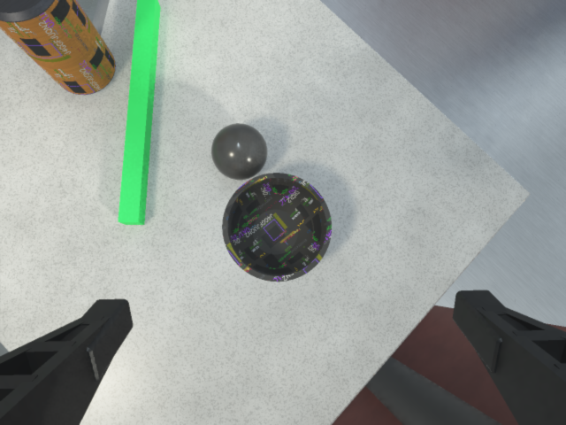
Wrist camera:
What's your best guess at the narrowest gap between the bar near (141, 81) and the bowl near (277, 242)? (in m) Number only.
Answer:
0.087
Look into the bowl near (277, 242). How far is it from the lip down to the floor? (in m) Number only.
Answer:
0.046
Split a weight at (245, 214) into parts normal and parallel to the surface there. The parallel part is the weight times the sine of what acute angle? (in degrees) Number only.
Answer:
49
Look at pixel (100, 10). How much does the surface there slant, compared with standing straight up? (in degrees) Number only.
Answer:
1
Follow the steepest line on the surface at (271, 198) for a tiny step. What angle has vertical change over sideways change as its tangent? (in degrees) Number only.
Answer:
46
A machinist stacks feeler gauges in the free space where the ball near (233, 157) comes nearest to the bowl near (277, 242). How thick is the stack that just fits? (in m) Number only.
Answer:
0.008
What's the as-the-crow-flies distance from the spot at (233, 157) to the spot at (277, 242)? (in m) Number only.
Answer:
0.100
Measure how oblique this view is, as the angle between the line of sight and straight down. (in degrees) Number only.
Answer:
11
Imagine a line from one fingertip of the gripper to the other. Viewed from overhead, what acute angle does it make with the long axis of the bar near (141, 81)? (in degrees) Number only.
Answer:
88
